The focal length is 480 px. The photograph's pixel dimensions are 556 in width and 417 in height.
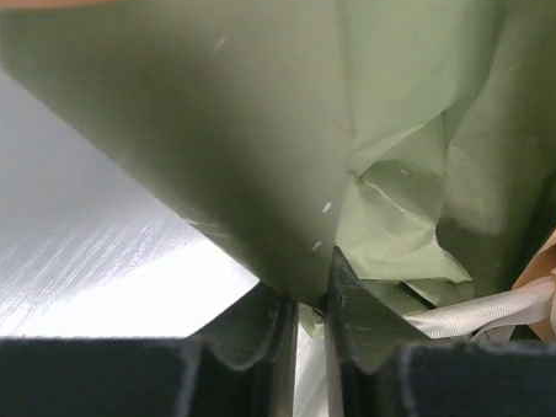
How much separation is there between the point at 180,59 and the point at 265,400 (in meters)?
0.056

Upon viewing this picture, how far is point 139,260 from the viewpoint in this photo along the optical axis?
0.144m

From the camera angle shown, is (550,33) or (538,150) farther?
(538,150)

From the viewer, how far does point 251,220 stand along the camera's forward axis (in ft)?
0.320

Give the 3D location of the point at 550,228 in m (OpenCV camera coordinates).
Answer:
(0.111, 0.008, 0.185)

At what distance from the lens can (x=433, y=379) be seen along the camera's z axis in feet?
0.103

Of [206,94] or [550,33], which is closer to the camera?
[206,94]

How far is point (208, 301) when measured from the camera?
0.527 ft

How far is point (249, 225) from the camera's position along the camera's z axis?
3.85 inches

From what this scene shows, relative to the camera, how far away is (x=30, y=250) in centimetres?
12.8

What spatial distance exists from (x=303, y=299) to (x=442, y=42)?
0.103 meters

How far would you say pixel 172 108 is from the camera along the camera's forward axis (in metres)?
0.083

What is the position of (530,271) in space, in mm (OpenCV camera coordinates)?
(101, 25, 182)

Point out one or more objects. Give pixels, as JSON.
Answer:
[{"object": "green paper", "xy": [325, 137]}]

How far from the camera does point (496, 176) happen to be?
0.187 metres

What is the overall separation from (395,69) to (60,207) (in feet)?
0.353

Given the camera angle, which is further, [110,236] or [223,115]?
[110,236]

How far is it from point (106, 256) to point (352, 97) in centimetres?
8.5
